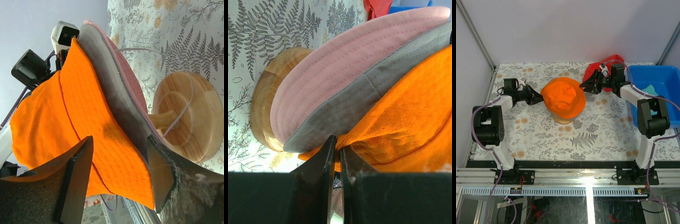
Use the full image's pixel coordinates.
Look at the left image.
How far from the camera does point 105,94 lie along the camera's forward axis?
6.81 inches

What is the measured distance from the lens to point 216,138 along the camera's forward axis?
0.775 feet

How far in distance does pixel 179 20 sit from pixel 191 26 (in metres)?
0.03

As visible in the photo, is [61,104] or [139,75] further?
[139,75]

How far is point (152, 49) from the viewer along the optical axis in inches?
15.25

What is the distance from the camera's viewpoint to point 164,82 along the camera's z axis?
1.056ft

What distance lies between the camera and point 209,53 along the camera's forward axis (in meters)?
0.25

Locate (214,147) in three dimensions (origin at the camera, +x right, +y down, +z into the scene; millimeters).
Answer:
(141, 49, 243)

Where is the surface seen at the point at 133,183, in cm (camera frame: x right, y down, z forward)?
(1.9, 6.4, 16.1)

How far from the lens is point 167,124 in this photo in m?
0.30

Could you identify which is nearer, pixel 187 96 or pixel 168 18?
pixel 187 96

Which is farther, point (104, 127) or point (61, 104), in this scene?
point (61, 104)

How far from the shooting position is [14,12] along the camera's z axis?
0.61 metres

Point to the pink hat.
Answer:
(131,84)

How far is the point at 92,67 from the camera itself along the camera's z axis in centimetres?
17.5

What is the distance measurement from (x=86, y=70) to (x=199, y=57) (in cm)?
18.4

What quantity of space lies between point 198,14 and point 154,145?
0.24 metres

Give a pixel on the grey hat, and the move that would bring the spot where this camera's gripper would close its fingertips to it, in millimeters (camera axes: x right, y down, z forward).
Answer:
(110, 89), offset (-8, -41, 19)

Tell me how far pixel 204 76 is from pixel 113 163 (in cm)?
19.3
